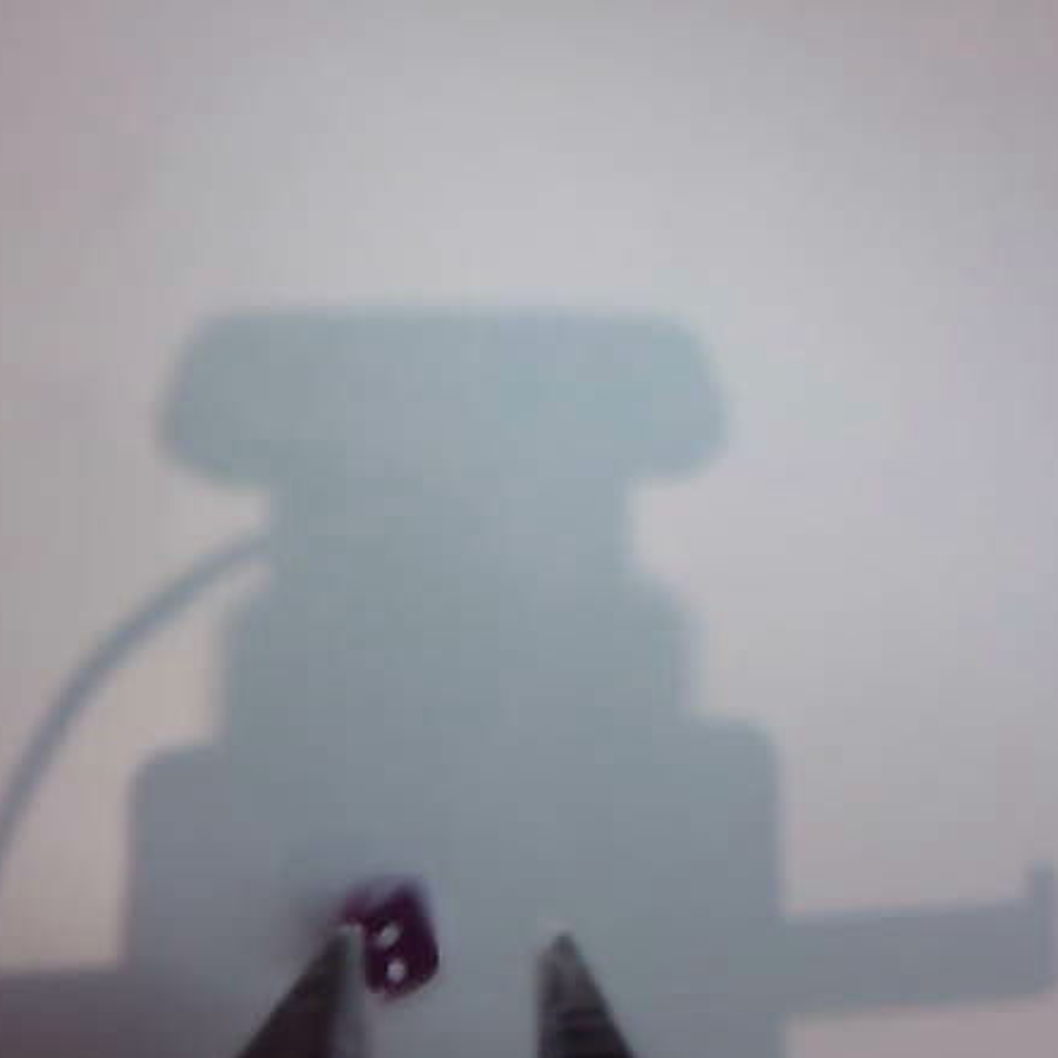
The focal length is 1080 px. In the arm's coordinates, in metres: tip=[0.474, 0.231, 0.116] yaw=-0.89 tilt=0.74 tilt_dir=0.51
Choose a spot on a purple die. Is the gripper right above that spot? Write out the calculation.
Purple die: at (395, 944)
Spot straight below the gripper: (427, 838)
Offset right in the picture ≈ -0.004 m
Offset up in the picture ≈ -0.013 m
Picture right, in the arm's axes = (cos(yaw), sin(yaw)) = (cos(-0.89), sin(-0.89)) = (0.629, -0.777)
Picture up, in the arm's axes = (-sin(yaw), cos(yaw)) = (0.777, 0.629)
Move = offset right × picture right + offset up × picture up = -0.004 × (0.629, -0.777) + (-0.013) × (0.777, 0.629) = (-0.013, -0.005) m
Goal = tip + move = (0.474, 0.231) + (-0.013, -0.005) = (0.461, 0.226) m
Distance to move = √((-0.013)² + (-0.005)²) = 0.014 m
Lined up (within 0.02 m)? 0.014 < 0.02, so yes
